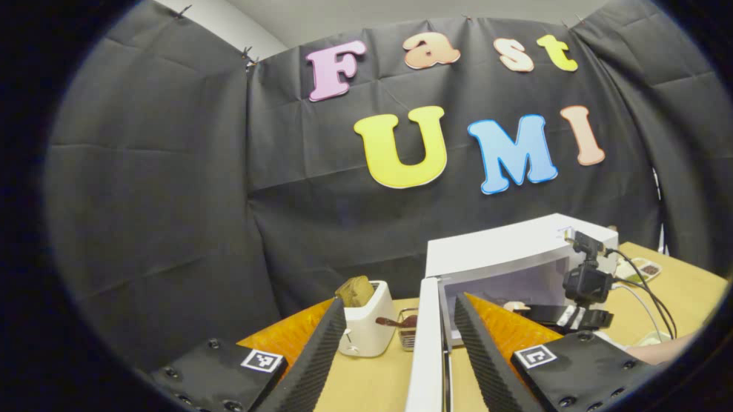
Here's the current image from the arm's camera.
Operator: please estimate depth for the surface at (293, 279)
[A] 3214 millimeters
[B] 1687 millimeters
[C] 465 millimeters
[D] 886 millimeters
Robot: D
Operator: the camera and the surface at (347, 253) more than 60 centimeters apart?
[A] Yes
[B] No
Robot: A
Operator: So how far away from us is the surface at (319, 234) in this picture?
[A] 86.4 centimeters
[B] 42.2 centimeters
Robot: A
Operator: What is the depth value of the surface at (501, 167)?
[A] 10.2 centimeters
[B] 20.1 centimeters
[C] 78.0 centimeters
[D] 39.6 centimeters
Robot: C
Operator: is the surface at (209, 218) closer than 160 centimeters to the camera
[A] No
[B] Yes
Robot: B
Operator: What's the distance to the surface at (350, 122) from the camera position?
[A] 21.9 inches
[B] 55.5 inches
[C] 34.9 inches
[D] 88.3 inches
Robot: C
